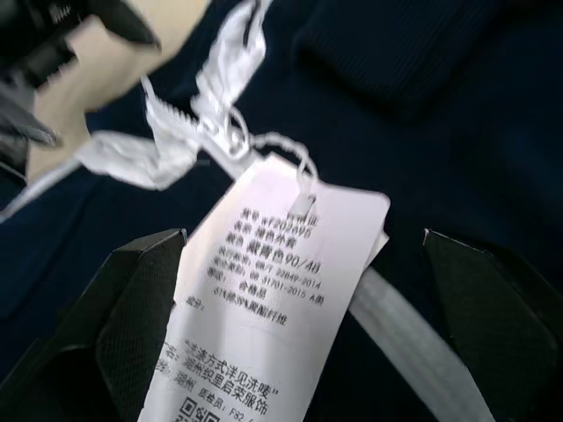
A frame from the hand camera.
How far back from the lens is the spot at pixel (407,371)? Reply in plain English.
Depth: 9.4cm.
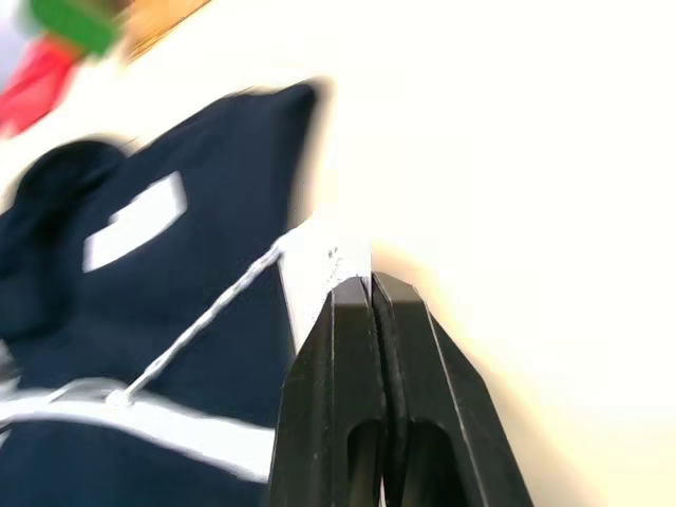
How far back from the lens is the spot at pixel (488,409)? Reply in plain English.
Depth: 6.1cm.
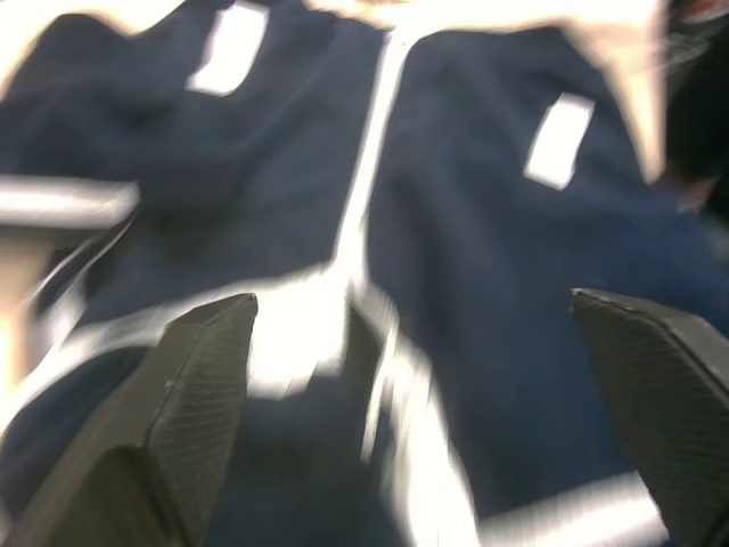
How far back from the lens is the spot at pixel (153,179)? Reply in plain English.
Depth: 18.8cm.
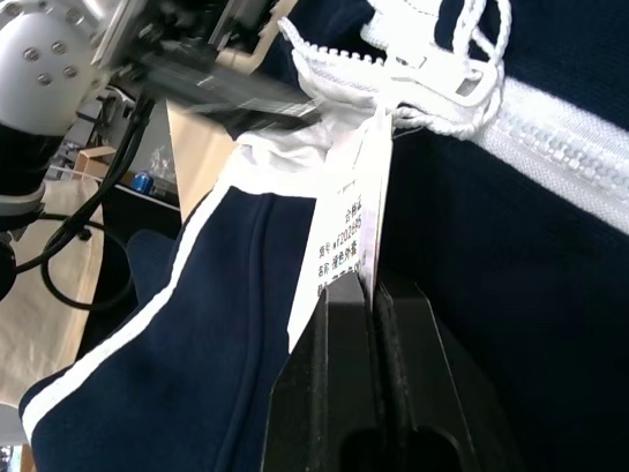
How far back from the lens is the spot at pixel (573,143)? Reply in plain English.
Depth: 8.2cm.
